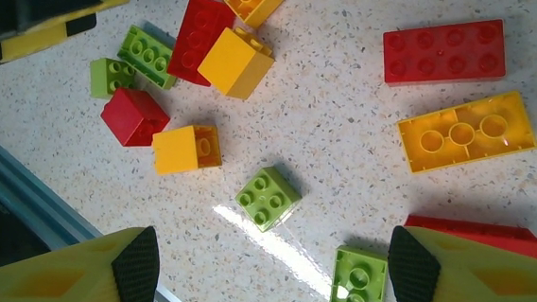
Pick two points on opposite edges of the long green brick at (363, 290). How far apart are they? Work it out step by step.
True size ≈ 3.3 cm
Endpoints: (332, 287), (384, 292)
Apparent size = √((384 - 332)² + (292 - 287)²) = 52 px
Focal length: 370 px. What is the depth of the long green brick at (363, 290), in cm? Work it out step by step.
Distance from the camera = focal length × true size / apparent size = 370 × 3.3 / 52 = 23.5 cm
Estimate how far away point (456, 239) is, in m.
0.080
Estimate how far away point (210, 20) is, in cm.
28.0
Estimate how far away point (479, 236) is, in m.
0.186
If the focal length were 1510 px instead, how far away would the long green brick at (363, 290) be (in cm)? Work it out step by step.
Distance from the camera = focal length × true size / apparent size = 1510 × 3.3 / 52 = 95.8 cm
